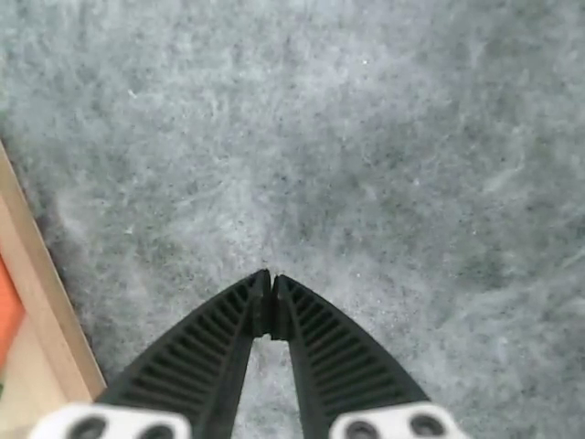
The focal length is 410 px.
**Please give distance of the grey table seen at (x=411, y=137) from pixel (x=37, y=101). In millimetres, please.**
Roughly 124 mm in a straight line.

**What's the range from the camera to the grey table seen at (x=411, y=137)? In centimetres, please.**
Its depth is about 13.0 cm.

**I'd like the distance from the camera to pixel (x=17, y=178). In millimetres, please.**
Roughly 144 mm.

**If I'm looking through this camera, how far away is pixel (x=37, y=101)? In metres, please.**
I'd say 0.140 m.

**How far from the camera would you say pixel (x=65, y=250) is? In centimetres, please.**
About 14.7 cm from the camera.

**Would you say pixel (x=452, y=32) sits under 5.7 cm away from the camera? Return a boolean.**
false

